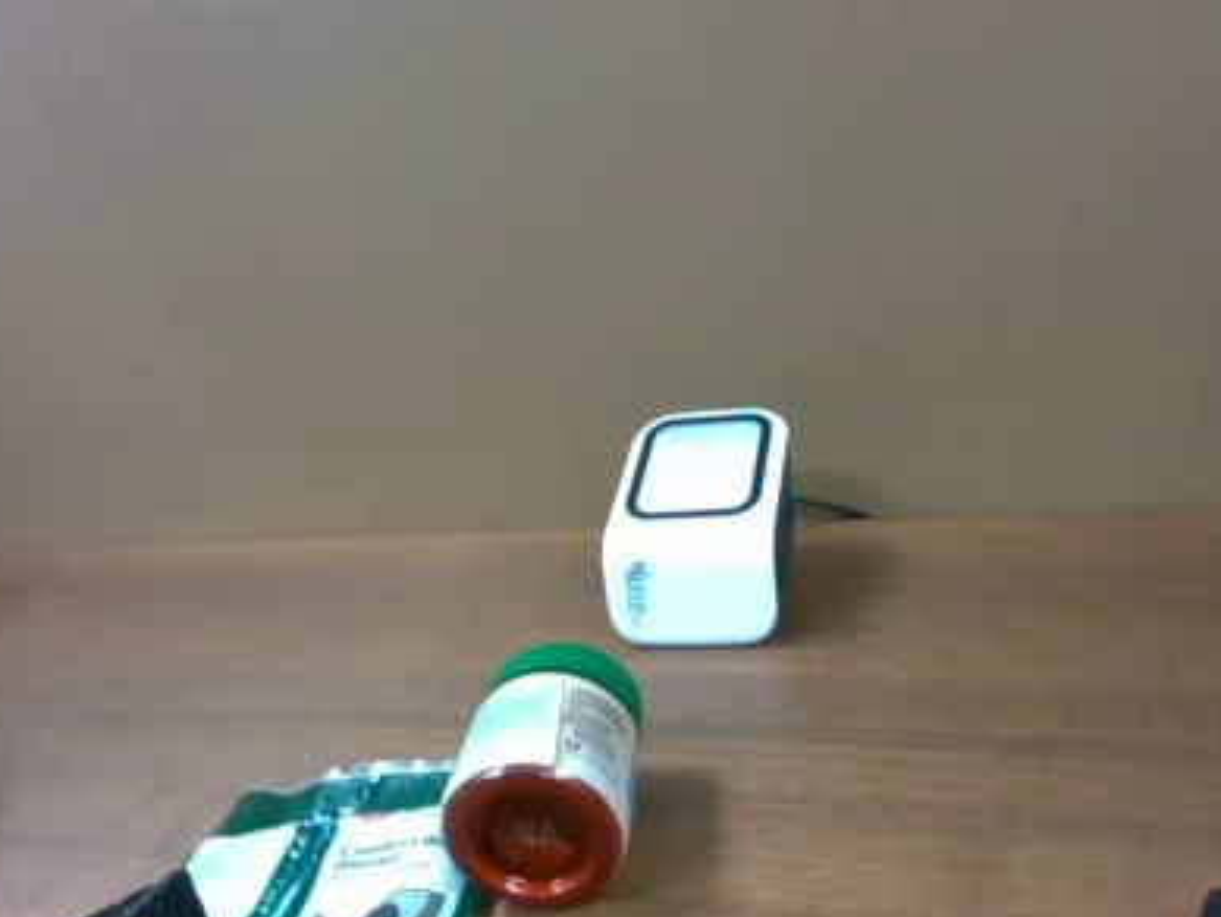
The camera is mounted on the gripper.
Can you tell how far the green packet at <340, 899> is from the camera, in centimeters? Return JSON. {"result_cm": 36.0}
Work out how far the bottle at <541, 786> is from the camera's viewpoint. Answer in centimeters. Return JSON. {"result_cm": 33.6}
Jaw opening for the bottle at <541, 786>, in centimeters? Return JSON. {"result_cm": 6.0}
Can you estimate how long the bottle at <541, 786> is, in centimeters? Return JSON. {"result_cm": 9.5}
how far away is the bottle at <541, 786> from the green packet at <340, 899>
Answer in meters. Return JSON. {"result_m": 0.091}
